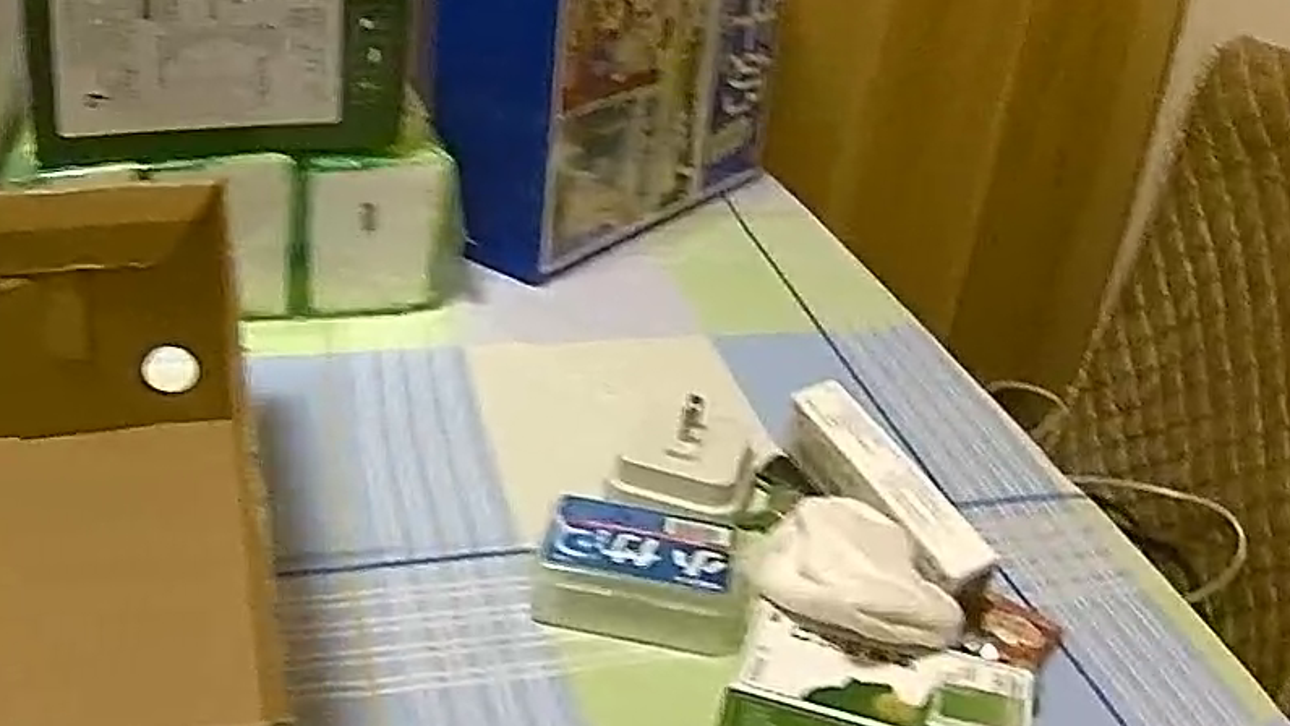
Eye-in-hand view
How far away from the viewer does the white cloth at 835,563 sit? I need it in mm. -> Approximately 448 mm.
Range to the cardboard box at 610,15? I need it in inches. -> Roughly 26.5 in from the viewpoint.
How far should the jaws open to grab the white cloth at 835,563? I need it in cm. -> About 8.4 cm across.
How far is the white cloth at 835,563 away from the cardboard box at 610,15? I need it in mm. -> I get 385 mm.
